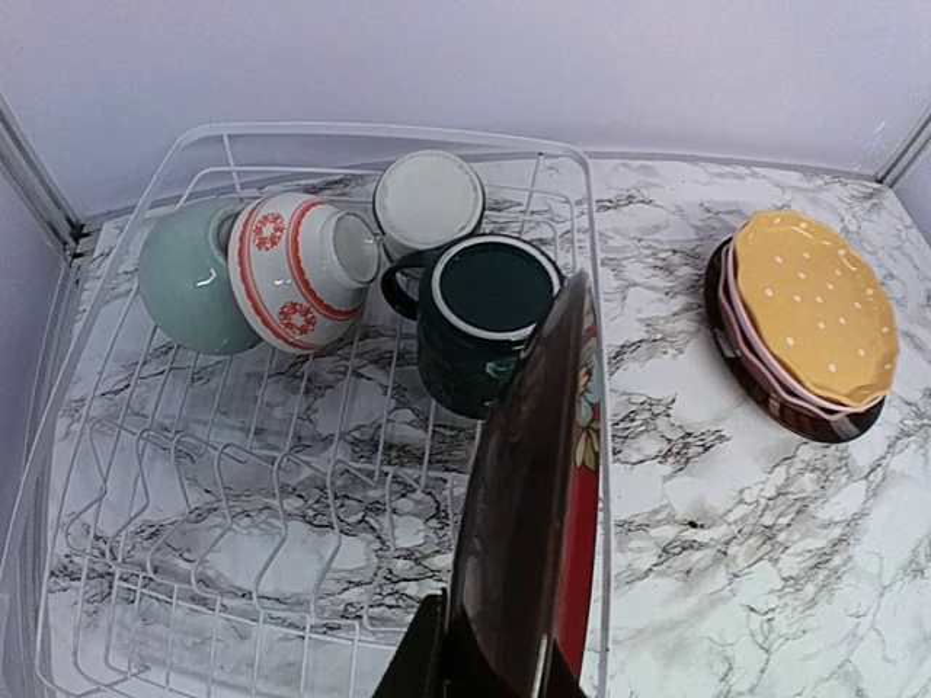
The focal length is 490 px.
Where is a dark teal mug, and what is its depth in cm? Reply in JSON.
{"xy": [489, 287], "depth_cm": 26.0}
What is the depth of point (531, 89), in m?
0.431
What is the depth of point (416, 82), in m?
0.403
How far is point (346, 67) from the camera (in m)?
0.375
